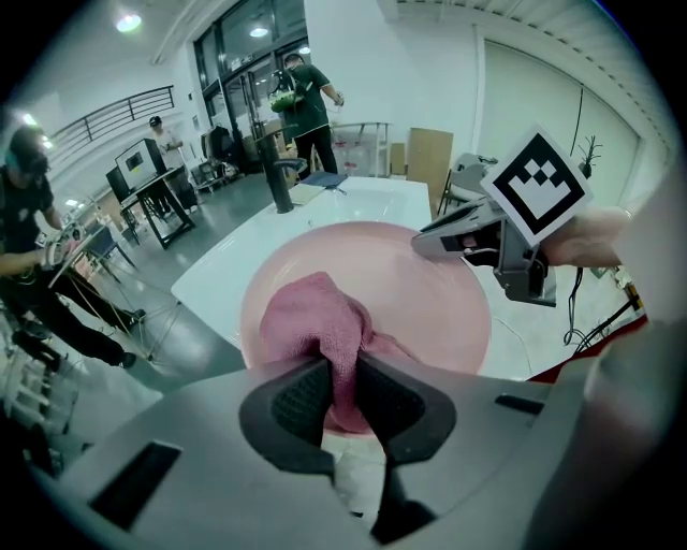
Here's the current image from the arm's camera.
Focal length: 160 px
Pixel column 320, row 239 and the bunched pink cloth at column 317, row 322 sit about 0.164 metres from each other.
The 3D distance between pixel column 282, row 187 and pixel column 219, row 210 comes to 2.510 metres.
The distance of pixel column 313, row 345 from pixel column 191, row 247 is about 2.113 metres.
The estimated depth of the bunched pink cloth at column 317, row 322 from the camera is 0.097 metres.
Pixel column 281, row 234 lies at roughly 0.334 metres from the camera.
Between pixel column 313, row 345 and pixel column 320, row 239, the object deeper in the scene is pixel column 320, row 239.
